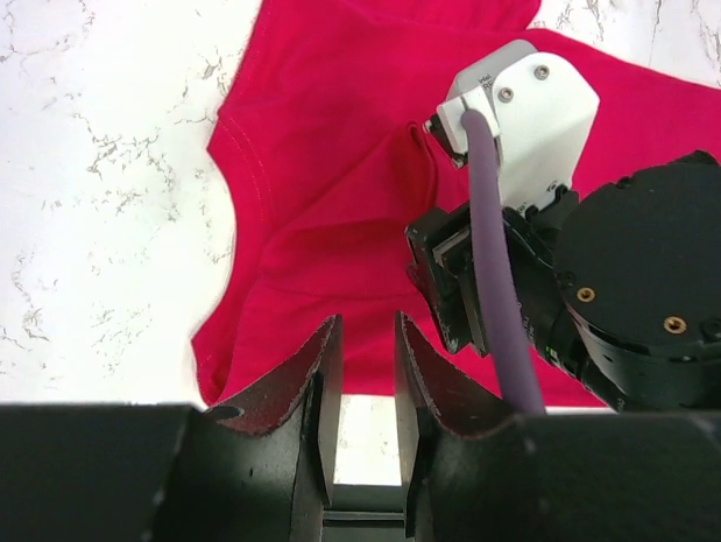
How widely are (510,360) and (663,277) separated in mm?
53

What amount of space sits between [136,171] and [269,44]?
12.6cm

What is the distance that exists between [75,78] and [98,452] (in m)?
0.332

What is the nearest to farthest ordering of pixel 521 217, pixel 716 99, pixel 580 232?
pixel 580 232 → pixel 521 217 → pixel 716 99

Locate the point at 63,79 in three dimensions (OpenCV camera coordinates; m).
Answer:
(-0.186, -0.120, 0.287)

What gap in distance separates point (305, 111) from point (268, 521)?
0.300 metres

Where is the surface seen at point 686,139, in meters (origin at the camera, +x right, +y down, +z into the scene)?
(0.308, -0.124, 0.419)

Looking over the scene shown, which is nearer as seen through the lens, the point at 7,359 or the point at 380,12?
the point at 7,359

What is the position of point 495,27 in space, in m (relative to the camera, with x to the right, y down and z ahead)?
(0.109, -0.197, 0.364)

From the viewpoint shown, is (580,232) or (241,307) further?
(241,307)

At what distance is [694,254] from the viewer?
0.110 meters

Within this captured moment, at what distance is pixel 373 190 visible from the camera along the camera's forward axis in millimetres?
334

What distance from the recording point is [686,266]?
0.362ft

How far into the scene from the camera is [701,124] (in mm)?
423

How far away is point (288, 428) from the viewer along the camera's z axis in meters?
0.070

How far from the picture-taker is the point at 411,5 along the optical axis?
34.4 centimetres

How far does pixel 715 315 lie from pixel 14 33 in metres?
0.376

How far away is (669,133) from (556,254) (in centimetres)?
38.4

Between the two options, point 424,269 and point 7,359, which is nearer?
point 424,269

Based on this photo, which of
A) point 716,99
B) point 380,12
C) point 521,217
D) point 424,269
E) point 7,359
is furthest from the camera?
point 716,99

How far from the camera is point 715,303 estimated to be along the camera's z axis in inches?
4.06

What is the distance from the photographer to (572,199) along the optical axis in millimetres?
213

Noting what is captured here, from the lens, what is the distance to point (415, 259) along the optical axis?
23.8 cm
